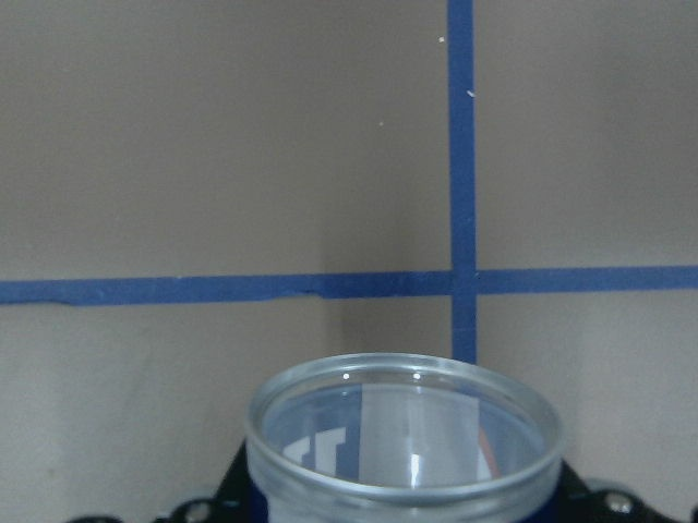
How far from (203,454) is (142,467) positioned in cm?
2.3

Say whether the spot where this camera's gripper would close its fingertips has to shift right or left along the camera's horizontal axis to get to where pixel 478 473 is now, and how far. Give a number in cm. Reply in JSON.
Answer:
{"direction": "right", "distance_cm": 2.8}

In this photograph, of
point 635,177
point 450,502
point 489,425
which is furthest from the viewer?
point 635,177

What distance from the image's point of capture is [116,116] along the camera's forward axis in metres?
0.183

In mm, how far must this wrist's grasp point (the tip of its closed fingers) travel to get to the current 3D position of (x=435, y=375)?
28

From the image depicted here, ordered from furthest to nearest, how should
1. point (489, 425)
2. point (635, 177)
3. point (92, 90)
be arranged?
point (635, 177) > point (92, 90) > point (489, 425)

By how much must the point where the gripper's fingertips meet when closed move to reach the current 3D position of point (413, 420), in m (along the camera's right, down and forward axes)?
(0.009, -0.006, 0.007)

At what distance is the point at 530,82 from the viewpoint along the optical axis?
0.197m

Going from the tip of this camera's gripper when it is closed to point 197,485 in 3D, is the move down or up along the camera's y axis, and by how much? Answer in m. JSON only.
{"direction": "down", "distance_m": 0.028}

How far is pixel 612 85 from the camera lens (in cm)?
20.1

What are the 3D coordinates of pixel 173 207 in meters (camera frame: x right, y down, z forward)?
(-0.065, -0.021, 0.187)

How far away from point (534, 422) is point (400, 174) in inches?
4.27

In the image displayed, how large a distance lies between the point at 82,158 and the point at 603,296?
20.8cm

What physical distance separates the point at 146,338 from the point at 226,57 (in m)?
0.108

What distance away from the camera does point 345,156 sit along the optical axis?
192 mm

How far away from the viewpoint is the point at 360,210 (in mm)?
194

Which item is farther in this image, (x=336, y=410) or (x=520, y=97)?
(x=520, y=97)

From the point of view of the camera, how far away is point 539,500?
0.126 metres

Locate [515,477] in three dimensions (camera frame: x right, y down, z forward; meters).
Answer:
(0.041, 0.054, 0.127)

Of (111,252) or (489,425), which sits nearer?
(489,425)

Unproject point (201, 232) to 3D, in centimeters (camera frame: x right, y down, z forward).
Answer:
(-5.5, -1.2, 18.9)

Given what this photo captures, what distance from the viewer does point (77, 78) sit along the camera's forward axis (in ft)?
0.592

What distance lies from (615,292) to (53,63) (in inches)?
9.10

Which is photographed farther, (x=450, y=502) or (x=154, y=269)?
(x=154, y=269)

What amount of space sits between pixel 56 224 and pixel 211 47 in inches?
3.37

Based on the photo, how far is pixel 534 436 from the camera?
0.470 feet

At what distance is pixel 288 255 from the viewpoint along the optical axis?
19.2 cm
